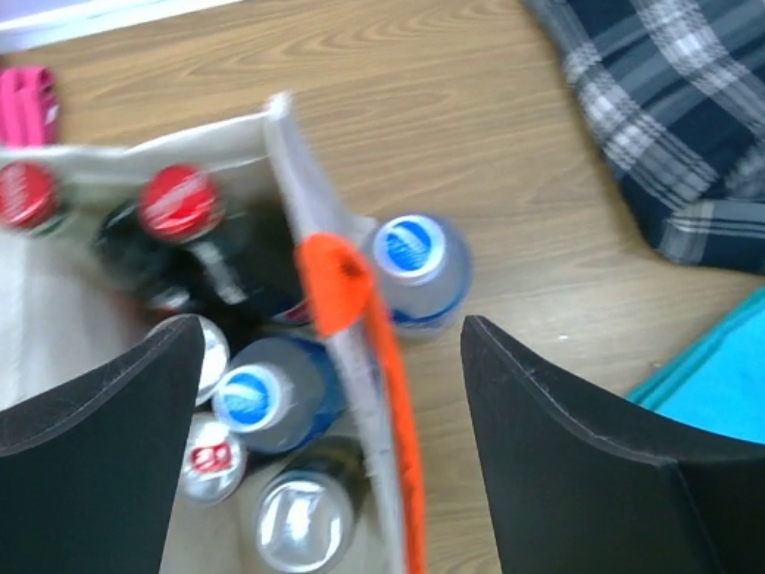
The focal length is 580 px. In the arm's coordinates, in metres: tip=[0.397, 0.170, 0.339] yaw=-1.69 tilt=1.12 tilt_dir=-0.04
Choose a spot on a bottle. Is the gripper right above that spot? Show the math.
Bottle: pixel (242, 245)
Going straight down, the gripper lands at: (376, 356)
Gap right in the picture ~ -0.056 m
Gap up in the picture ~ 0.048 m
Picture right, in the arm's axes = (cos(yaw), sin(yaw)) = (cos(-1.69), sin(-1.69)) = (-0.119, -0.993)
Picture up, in the arm's axes = (-sin(yaw), cos(yaw)) = (0.993, -0.119)
Move = gap right * picture right + gap up * picture up = -0.056 * (-0.119, -0.993) + 0.048 * (0.993, -0.119) = (0.054, 0.050) m
New position = tip + move = (0.397, 0.170) + (0.054, 0.050) = (0.451, 0.220) m
Length of the move = sqrt(0.054**2 + 0.050**2) = 0.074 m
Lined up (within 0.02 m)? 0.074 >= 0.02, so no
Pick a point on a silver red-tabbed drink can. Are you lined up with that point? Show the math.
Silver red-tabbed drink can: pixel (216, 456)
Going straight down, the gripper lands at: (376, 356)
Gap right in the picture ~ -0.108 m
Gap up in the picture ~ -0.049 m
Picture right, in the arm's axes = (cos(yaw), sin(yaw)) = (cos(-1.69), sin(-1.69)) = (-0.119, -0.993)
Picture up, in the arm's axes = (-sin(yaw), cos(yaw)) = (0.993, -0.119)
Move = gap right * picture right + gap up * picture up = -0.108 * (-0.119, -0.993) + (-0.049) * (0.993, -0.119) = (-0.036, 0.113) m
New position = tip + move = (0.397, 0.170) + (-0.036, 0.113) = (0.361, 0.283) m
Length of the move = sqrt((-0.036)**2 + 0.113**2) = 0.119 m
Lined up (within 0.02 m)? 0.119 >= 0.02, so no
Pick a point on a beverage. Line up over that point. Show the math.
Beverage: pixel (278, 398)
Going straight down, the gripper lands at: (376, 356)
Gap right in the picture ~ -0.048 m
Gap up in the picture ~ -0.016 m
Picture right, in the arm's axes = (cos(yaw), sin(yaw)) = (cos(-1.69), sin(-1.69)) = (-0.119, -0.993)
Picture up, in the arm's axes = (-sin(yaw), cos(yaw)) = (0.993, -0.119)
Move = gap right * picture right + gap up * picture up = -0.048 * (-0.119, -0.993) + (-0.016) * (0.993, -0.119) = (-0.010, 0.050) m
New position = tip + move = (0.397, 0.170) + (-0.010, 0.050) = (0.387, 0.220) m
Length of the move = sqrt((-0.010)**2 + 0.050**2) = 0.051 m
Already lined up (within 0.02 m)? 0.051 >= 0.02, so no
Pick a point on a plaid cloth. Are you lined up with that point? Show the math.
Plaid cloth: pixel (674, 2)
Going straight down, the gripper lands at: (376, 356)
Gap right in the picture ~ 0.215 m
Gap up in the picture ~ 0.280 m
Picture right, in the arm's axes = (cos(yaw), sin(yaw)) = (cos(-1.69), sin(-1.69)) = (-0.119, -0.993)
Picture up, in the arm's axes = (-sin(yaw), cos(yaw)) = (0.993, -0.119)
Move = gap right * picture right + gap up * picture up = 0.215 * (-0.119, -0.993) + 0.280 * (0.993, -0.119) = (0.252, -0.247) m
New position = tip + move = (0.397, 0.170) + (0.252, -0.247) = (0.649, -0.077) m
Length of the move = sqrt(0.252**2 + (-0.247)**2) = 0.353 m
Lined up (within 0.02 m)? 0.353 >= 0.02, so no
